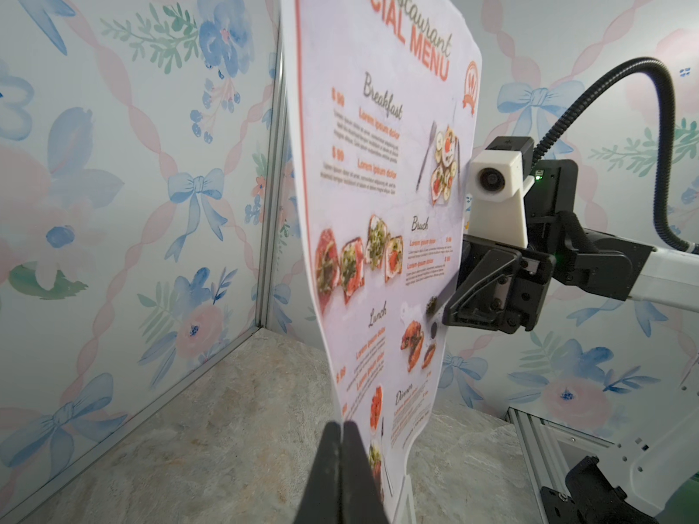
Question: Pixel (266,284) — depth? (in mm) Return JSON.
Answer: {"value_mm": 872}

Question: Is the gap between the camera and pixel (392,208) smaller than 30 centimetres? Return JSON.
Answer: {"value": true}

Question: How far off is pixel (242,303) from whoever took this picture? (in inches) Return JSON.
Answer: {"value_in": 31.9}

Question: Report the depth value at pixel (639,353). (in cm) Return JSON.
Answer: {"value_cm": 65.4}

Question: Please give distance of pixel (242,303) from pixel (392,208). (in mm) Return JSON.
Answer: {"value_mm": 759}

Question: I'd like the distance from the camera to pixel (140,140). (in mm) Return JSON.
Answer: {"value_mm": 445}

